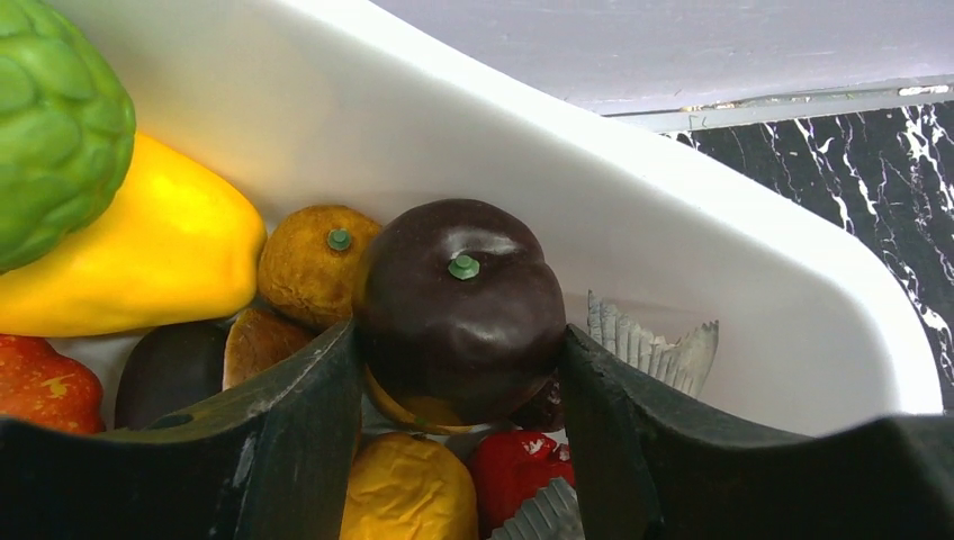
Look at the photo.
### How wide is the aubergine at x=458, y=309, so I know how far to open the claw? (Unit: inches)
Maybe 2.2 in.

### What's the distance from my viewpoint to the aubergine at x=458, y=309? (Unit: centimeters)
11.8 cm or so.

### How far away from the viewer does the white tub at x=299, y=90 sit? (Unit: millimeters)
117 mm.

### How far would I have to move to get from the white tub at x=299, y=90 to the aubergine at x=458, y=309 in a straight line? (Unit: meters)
My estimate is 0.065 m.

